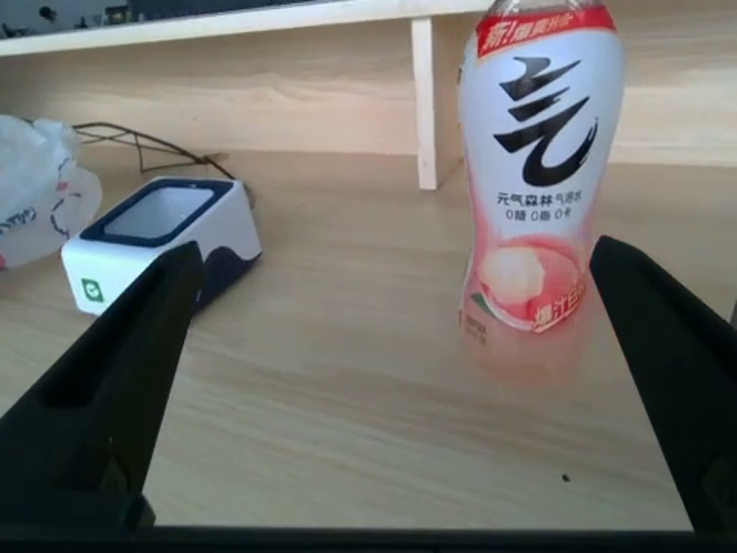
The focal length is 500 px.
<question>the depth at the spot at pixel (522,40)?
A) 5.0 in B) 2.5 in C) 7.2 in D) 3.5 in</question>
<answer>C</answer>
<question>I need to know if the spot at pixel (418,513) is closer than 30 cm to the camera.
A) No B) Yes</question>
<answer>B</answer>
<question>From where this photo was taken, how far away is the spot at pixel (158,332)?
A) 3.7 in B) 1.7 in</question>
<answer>A</answer>
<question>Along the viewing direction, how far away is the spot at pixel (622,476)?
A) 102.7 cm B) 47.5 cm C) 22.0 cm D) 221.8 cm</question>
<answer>C</answer>
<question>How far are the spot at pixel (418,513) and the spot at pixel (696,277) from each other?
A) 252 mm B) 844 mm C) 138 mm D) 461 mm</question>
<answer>A</answer>
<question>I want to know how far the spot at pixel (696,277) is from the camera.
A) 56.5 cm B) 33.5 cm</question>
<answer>B</answer>
